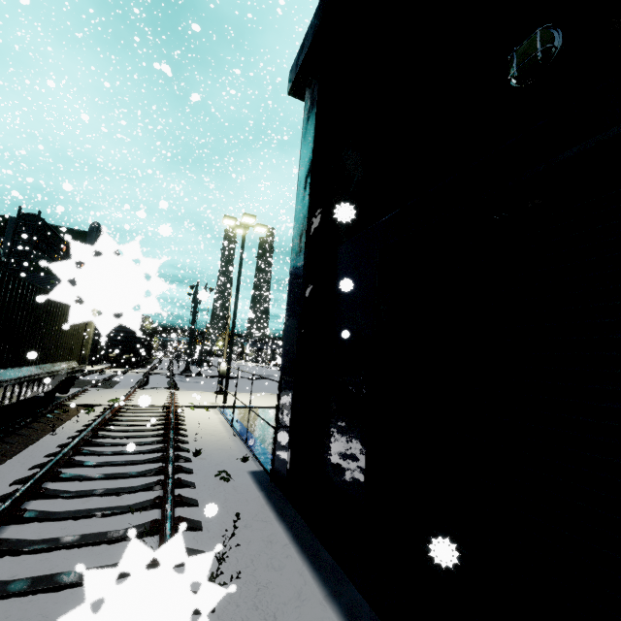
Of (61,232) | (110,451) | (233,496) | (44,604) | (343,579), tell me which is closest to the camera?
(44,604)

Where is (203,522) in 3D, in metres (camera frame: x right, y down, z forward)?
(-1.64, 3.25, 4.76)

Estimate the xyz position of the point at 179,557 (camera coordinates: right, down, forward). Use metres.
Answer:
(-0.16, 0.30, 0.38)

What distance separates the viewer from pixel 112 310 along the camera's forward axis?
394 millimetres

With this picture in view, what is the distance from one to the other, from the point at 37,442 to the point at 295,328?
300 inches

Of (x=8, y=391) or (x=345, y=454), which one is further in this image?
(x=8, y=391)

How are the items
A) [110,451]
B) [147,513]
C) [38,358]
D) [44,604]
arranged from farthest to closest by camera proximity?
[38,358] → [110,451] → [147,513] → [44,604]

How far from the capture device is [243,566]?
3.92 m

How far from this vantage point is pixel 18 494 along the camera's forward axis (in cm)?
458

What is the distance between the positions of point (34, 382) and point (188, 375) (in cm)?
2501

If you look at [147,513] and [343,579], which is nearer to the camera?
[343,579]

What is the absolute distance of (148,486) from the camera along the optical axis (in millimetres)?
5602

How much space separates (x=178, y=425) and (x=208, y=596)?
11.7 meters

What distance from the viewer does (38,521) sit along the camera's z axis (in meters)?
4.38

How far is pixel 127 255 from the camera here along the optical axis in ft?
1.34

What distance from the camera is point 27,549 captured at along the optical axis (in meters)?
3.74

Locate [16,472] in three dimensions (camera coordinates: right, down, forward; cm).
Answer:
(-576, 316, 607)

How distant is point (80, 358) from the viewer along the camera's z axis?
14406 mm

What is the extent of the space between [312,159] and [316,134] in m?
0.65

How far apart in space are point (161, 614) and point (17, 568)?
5091mm

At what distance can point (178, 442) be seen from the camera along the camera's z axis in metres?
8.56

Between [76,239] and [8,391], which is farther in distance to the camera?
[76,239]

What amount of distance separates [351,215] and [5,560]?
17.8ft
